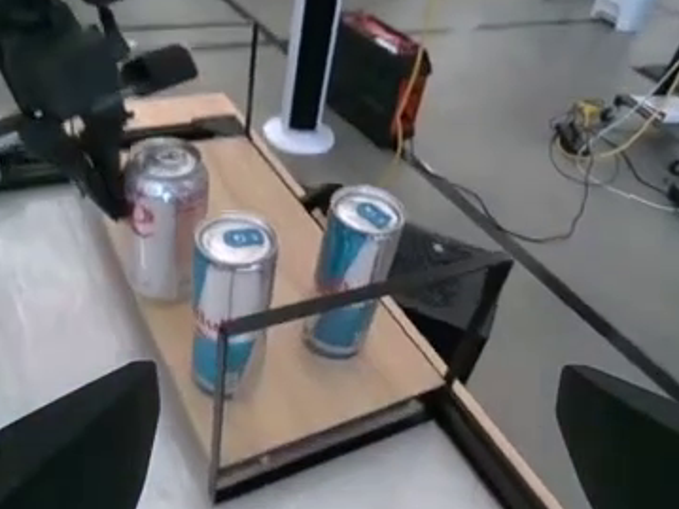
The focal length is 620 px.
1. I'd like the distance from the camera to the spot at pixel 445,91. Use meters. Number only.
3.184
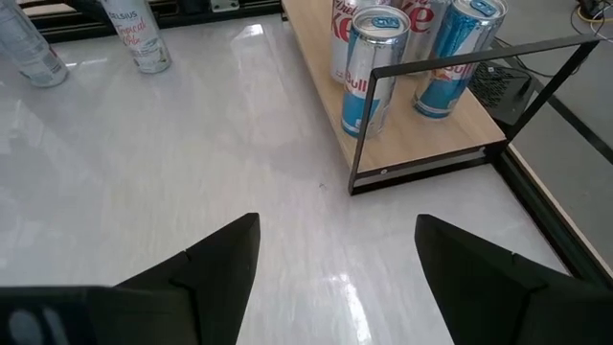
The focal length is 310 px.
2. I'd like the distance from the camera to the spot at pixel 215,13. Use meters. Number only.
0.576
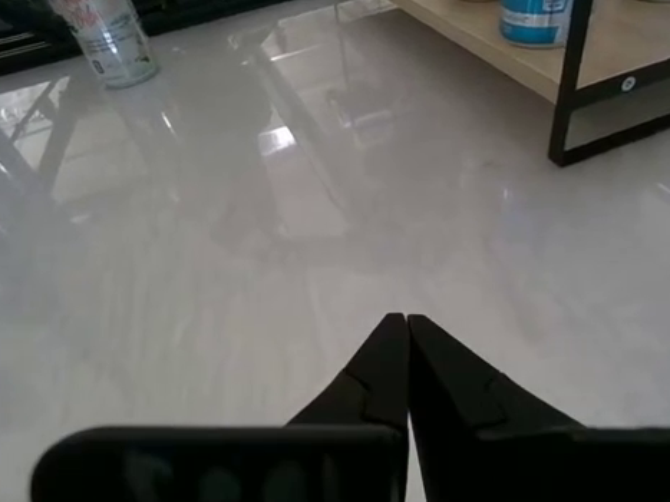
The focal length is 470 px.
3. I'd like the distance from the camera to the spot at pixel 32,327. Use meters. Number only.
0.234
